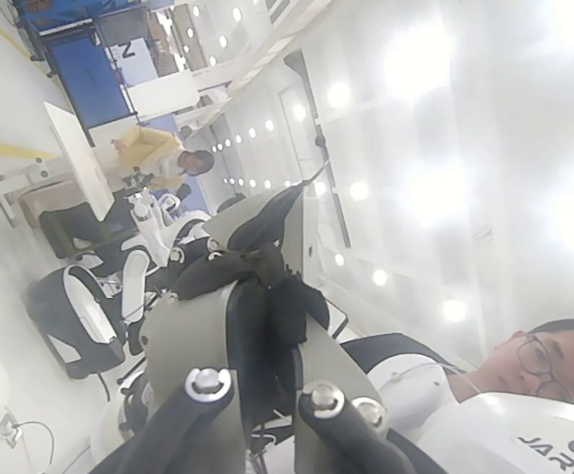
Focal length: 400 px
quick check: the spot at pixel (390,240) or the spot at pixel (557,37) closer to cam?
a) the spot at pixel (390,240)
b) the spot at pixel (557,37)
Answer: b
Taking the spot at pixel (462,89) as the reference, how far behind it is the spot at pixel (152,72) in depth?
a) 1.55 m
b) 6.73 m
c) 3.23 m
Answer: a
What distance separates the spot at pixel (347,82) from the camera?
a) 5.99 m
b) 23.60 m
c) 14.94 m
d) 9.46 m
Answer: a
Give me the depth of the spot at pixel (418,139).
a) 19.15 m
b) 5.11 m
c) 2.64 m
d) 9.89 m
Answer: b
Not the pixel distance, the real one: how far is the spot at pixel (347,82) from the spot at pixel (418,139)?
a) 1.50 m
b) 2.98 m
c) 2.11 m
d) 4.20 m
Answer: a
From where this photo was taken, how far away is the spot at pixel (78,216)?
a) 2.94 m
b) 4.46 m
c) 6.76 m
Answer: a
